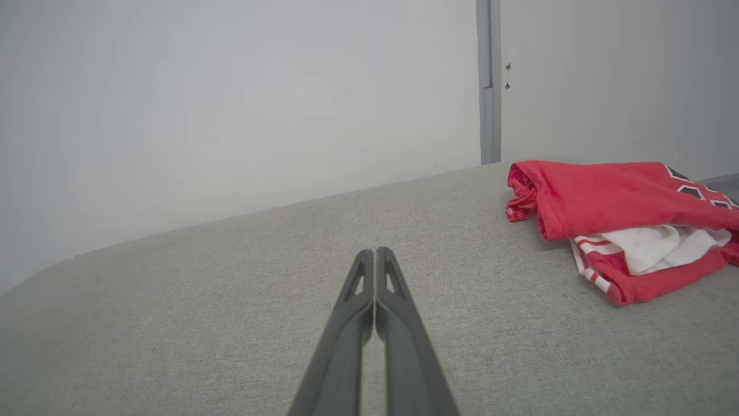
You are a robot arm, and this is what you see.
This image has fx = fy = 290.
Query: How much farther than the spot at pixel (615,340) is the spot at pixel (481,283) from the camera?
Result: About 6.1 cm.
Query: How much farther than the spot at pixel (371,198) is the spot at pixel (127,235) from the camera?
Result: About 27.5 cm.
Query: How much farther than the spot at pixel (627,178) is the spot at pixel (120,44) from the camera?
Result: About 25.4 cm.
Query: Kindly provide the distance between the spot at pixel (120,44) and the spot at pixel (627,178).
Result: About 80.8 cm.
